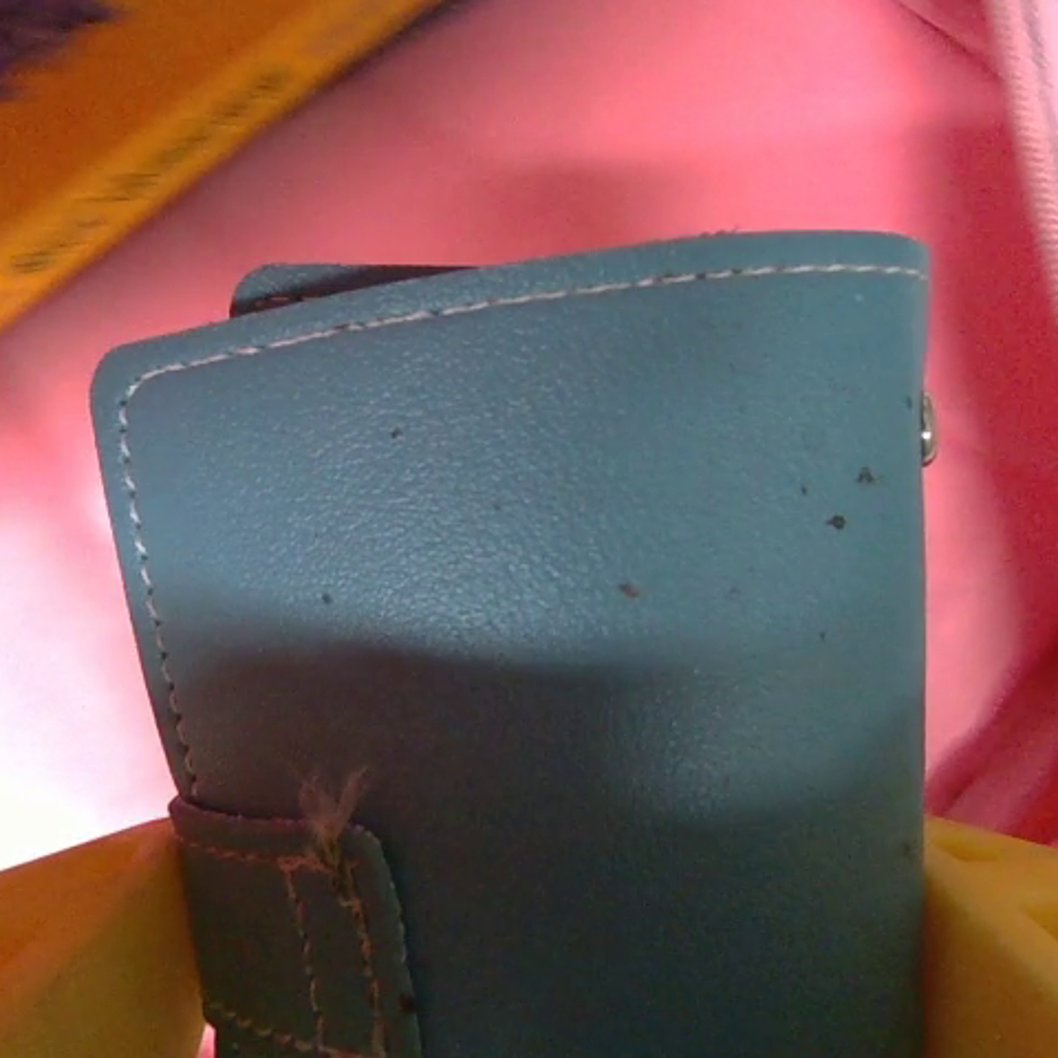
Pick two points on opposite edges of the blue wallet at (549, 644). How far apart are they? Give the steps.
Real span ≈ 6.6 cm
Edges: (137, 644), (922, 644)
Apparent span = 922 - 137 = 785 px
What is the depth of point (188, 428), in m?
0.07
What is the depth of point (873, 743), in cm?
6.7
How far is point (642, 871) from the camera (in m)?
0.07
